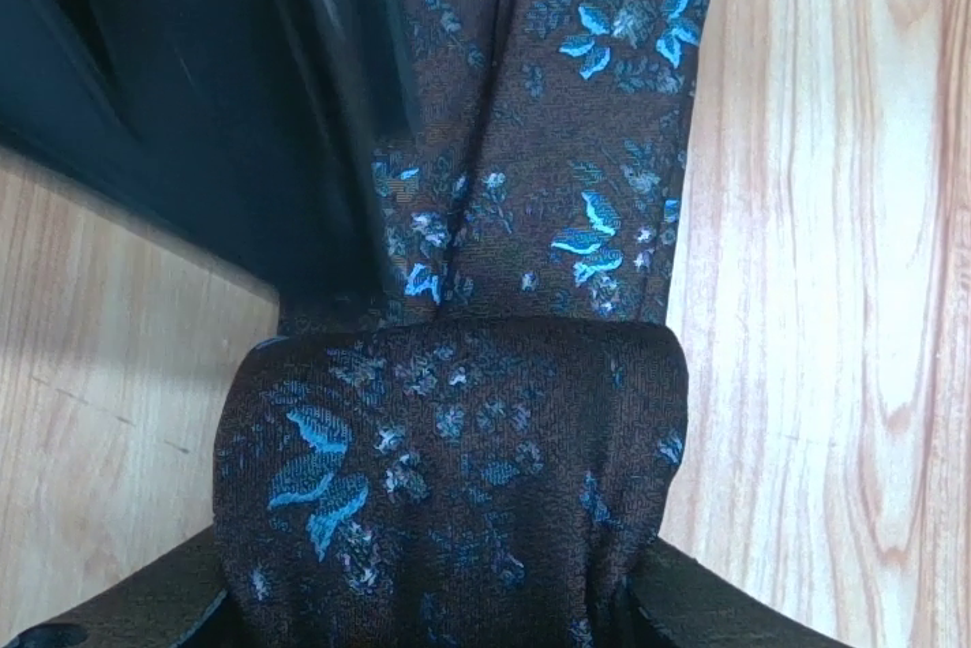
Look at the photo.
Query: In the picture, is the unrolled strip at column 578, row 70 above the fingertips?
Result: Yes.
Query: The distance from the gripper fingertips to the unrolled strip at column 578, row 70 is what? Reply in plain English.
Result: Roughly 7.1 cm.
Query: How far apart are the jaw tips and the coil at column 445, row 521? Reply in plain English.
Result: The gap is 5.8 cm.
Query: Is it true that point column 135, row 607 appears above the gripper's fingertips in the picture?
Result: No.
